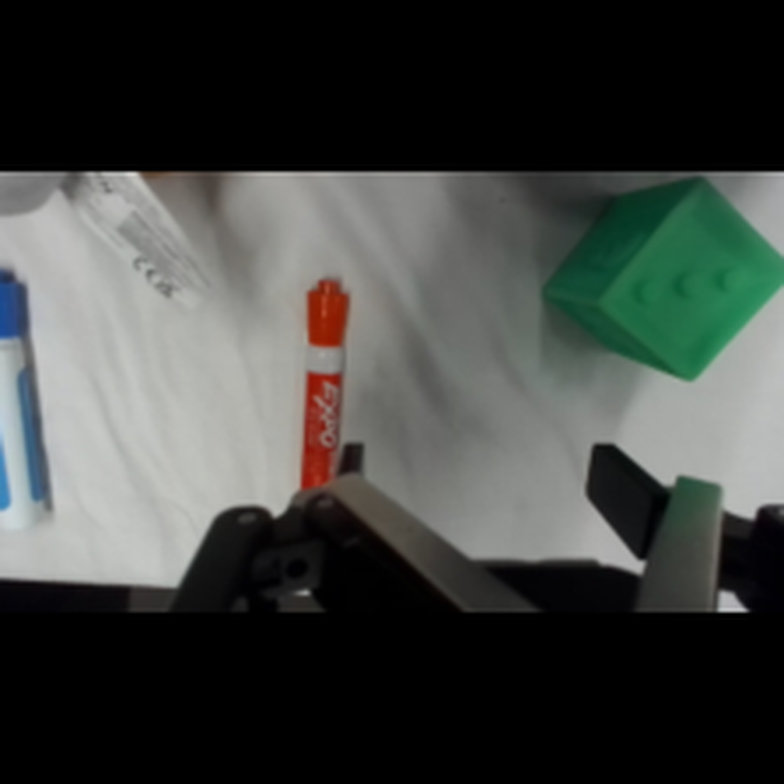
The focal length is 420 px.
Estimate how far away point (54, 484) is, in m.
0.216
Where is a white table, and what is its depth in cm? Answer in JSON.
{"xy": [474, 369], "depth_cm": 21.5}
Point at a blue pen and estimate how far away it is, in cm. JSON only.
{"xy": [15, 407], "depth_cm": 19.8}
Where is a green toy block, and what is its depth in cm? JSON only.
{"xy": [673, 271], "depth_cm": 15.5}
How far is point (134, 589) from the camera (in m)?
0.238
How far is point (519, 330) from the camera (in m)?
0.211
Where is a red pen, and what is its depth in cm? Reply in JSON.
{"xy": [323, 386], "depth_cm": 19.8}
